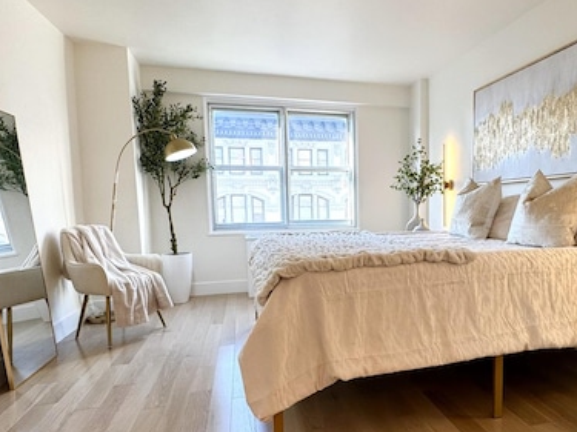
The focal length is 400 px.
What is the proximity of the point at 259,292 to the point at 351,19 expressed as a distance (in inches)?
98.3

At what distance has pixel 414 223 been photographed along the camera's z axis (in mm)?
4071

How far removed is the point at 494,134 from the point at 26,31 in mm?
3665

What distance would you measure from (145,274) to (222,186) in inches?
70.3

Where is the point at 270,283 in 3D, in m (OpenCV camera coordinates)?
(-0.06, 0.27, 1.60)

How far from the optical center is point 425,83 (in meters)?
4.71

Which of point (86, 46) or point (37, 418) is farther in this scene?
point (86, 46)

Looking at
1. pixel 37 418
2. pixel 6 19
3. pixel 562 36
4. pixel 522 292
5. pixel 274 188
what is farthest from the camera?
pixel 274 188

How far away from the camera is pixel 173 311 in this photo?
13.6ft

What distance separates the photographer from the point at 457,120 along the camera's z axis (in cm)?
403

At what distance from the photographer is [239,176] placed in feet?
16.7

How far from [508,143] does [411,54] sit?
1.41 metres

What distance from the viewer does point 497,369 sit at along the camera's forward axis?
5.76ft

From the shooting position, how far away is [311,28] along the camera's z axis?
11.3 feet

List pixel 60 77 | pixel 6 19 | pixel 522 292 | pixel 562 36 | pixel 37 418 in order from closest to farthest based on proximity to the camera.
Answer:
1. pixel 522 292
2. pixel 37 418
3. pixel 562 36
4. pixel 6 19
5. pixel 60 77

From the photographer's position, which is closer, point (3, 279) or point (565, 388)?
point (565, 388)

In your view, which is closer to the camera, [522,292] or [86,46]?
[522,292]

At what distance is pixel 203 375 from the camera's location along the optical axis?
2.52m

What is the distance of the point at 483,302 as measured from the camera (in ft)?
5.65

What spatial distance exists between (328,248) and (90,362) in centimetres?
189

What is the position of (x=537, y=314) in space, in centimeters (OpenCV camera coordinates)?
(121, 48, 175)

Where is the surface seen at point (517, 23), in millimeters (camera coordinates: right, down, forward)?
(1844, -1536, 3061)

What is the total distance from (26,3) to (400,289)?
3.39 meters
